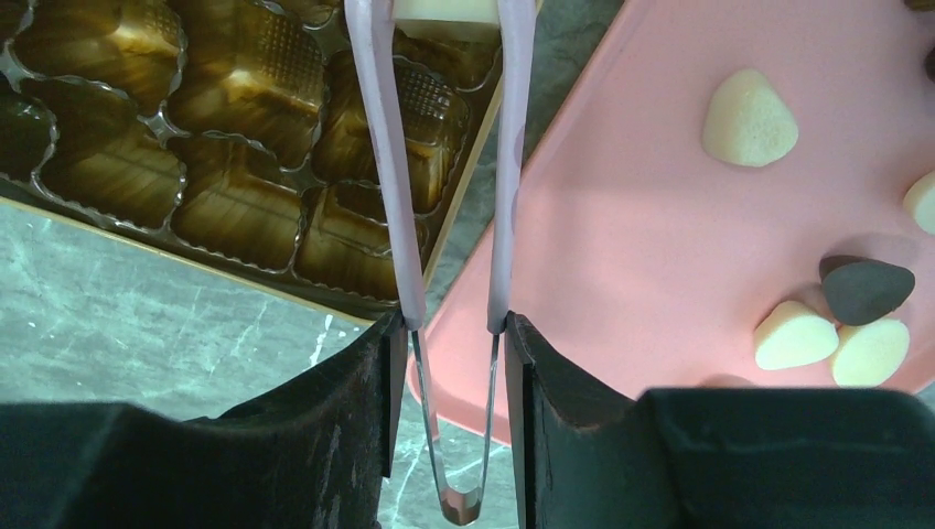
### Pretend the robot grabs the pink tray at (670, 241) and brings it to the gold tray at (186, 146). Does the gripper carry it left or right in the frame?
Left.

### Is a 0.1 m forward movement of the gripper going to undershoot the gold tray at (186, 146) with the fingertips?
No.

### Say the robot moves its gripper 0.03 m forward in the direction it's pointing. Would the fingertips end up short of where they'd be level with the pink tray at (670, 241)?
Yes.

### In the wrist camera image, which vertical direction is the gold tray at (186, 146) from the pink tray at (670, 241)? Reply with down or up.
Up.

